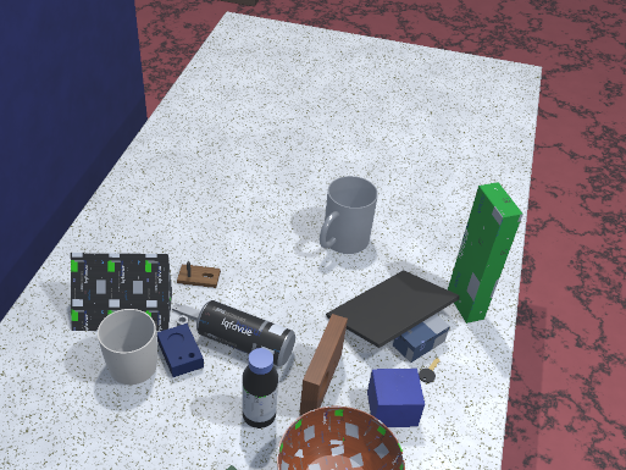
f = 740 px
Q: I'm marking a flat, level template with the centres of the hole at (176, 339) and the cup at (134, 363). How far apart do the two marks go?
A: 2.6 inches.
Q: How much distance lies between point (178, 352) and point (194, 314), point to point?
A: 3.4 inches.
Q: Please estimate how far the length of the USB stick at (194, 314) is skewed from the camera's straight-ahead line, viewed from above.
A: 72°.
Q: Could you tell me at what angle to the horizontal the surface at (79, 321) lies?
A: 48°.
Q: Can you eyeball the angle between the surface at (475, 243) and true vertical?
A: 0°.
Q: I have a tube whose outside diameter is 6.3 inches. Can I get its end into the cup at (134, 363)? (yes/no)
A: No.
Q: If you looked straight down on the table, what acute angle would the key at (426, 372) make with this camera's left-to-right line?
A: 48°.
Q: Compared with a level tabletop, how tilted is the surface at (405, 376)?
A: 0°.
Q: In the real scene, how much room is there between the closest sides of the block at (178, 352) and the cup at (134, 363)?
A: 0.3 inches.
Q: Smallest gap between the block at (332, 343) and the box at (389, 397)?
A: 2.0 inches.
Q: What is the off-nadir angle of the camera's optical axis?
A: 47°.
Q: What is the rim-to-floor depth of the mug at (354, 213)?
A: 3.8 inches.
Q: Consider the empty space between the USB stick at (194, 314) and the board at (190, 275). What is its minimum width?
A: 1.7 inches.
